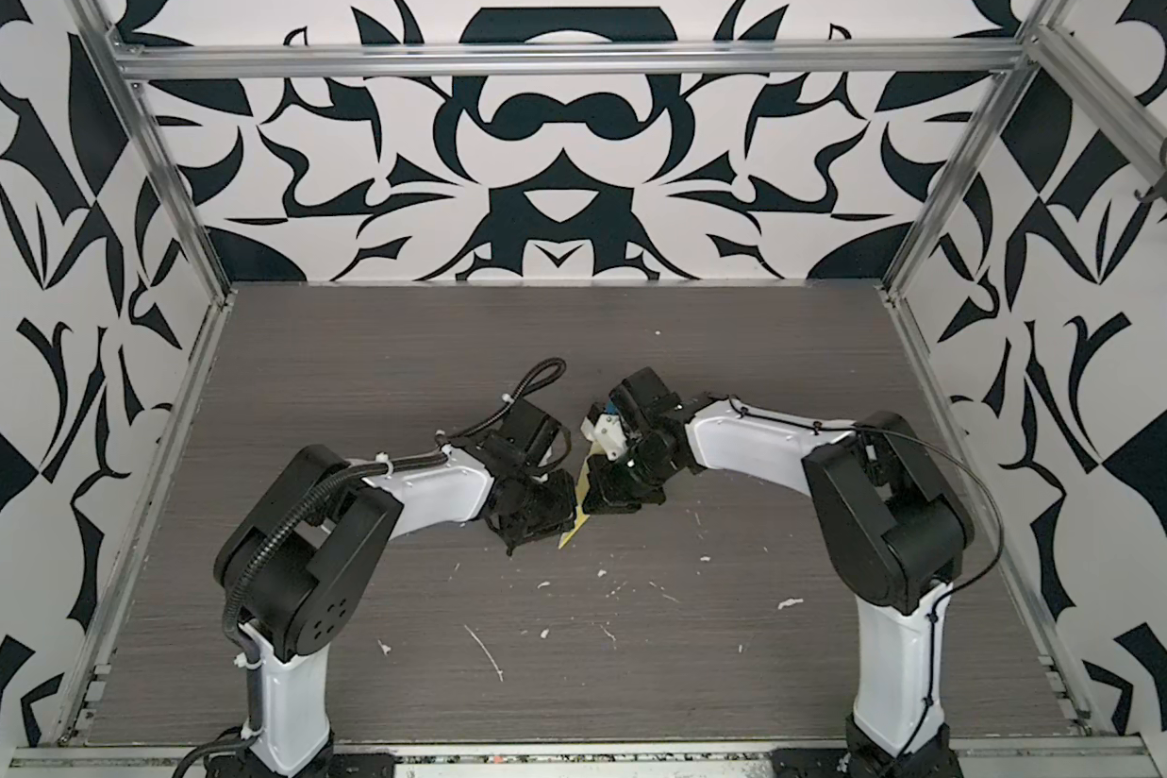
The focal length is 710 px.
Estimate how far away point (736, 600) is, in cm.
89.2
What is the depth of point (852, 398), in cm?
113.2
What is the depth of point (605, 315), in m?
1.27
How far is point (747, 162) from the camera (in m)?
1.11
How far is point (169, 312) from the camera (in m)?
1.12
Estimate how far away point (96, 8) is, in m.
0.90
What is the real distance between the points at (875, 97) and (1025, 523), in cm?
62.6
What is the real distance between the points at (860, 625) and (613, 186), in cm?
74.7
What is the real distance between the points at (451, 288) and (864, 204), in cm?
70.7
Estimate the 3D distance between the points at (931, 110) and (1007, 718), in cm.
80.2
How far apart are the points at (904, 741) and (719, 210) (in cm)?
80.9
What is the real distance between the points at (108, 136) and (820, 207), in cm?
109.0
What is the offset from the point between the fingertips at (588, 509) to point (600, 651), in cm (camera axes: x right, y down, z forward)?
0.5, 14.6, -11.6
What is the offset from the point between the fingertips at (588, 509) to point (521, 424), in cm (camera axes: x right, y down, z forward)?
-8.9, -13.2, -17.9
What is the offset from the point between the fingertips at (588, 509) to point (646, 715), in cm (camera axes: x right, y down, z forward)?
5.3, 19.8, -16.2
